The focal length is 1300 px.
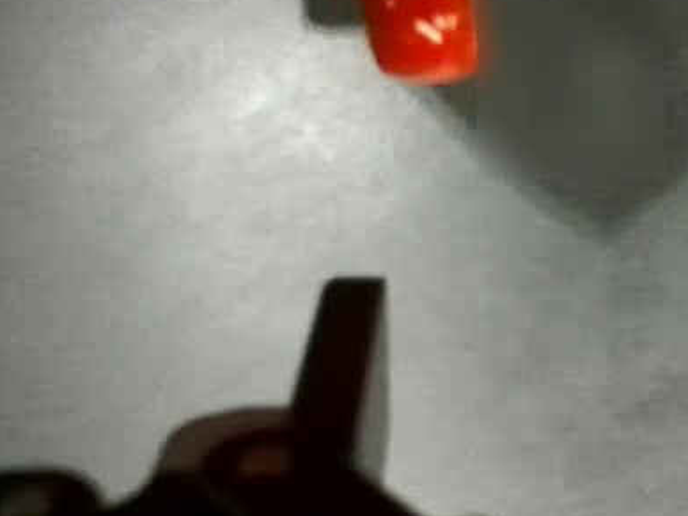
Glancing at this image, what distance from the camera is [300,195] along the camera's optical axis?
0.24m

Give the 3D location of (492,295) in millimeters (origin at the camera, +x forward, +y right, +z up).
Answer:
(246, 28, -7)

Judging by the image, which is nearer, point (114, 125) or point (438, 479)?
point (114, 125)

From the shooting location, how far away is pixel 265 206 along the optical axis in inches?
9.56

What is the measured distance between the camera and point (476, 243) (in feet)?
0.80

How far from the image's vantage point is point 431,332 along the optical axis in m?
0.25

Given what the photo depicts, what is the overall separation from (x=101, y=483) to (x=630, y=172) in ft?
0.40

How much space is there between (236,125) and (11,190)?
43 millimetres

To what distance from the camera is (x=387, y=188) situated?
0.24 metres

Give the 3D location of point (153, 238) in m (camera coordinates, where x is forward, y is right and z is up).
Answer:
(0.247, -0.034, 0.004)

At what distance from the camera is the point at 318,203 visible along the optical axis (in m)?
0.24

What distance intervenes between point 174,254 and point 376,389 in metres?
0.12

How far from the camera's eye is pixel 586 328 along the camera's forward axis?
0.810 ft

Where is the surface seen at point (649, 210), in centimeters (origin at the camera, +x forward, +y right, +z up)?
(23.7, 5.7, 0.9)

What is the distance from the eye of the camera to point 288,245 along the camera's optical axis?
0.805 feet

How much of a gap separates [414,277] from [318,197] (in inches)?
0.93

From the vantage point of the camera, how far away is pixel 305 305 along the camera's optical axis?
0.25 m

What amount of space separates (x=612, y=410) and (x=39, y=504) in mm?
164

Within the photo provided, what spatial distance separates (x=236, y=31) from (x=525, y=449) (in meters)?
0.10
